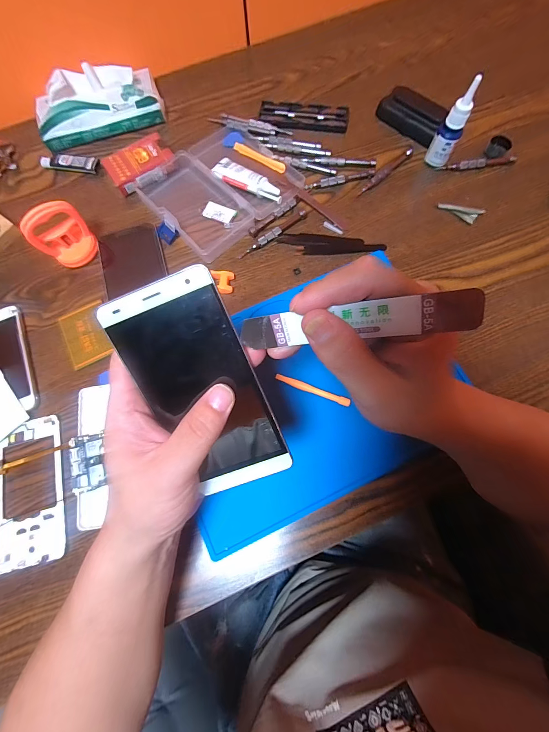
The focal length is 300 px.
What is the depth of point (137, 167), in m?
0.396
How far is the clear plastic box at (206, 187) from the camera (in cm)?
39.4
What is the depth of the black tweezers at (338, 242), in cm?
37.4
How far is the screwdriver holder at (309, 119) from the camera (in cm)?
43.1
